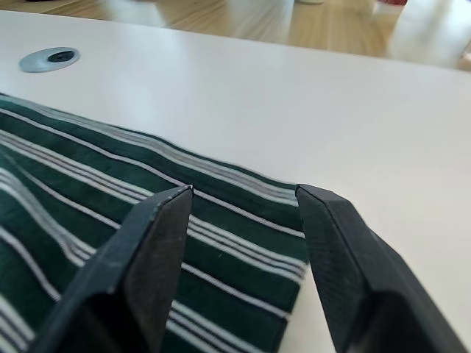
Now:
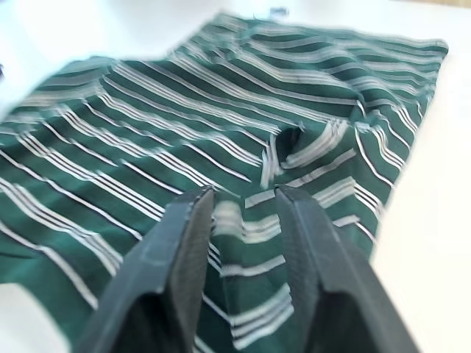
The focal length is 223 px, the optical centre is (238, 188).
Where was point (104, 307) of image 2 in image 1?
on the gripper
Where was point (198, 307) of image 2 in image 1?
on the gripper
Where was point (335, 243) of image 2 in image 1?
on the gripper
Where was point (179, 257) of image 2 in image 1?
on the gripper
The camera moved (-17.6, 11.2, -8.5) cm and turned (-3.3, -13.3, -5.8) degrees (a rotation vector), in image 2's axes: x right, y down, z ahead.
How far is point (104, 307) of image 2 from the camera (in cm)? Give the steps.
In image 1: it moves with the camera, so can't triangulate
Estimated depth ≈ 5.0 cm
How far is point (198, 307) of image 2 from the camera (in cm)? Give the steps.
In image 1: it moves with the camera, so can't triangulate
Estimated depth ≈ 6.9 cm
